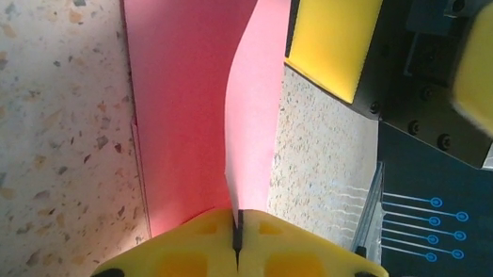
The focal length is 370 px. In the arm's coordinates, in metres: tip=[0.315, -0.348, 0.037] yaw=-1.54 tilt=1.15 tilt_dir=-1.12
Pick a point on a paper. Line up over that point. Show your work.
Paper: pixel (181, 58)
Where the gripper would land: (160, 212)
Gap right in the picture ≈ 0.008 m
Gap up in the picture ≈ 0.044 m
Picture right, in the arm's axes = (cos(yaw), sin(yaw)) = (cos(-1.54), sin(-1.54)) = (0.031, -1.000)
Picture up, in the arm's axes = (-sin(yaw), cos(yaw)) = (1.000, 0.031)
Move = gap right * picture right + gap up * picture up = 0.008 * (0.031, -1.000) + 0.044 * (1.000, 0.031) = (0.044, -0.007) m
Target = tip + move = (0.315, -0.348) + (0.044, -0.007) = (0.359, -0.355) m
Length of the move = sqrt(0.044^2 + (-0.007)^2) = 0.045 m
Lined up already (within 0.02 m)? 0.045 >= 0.02, so no
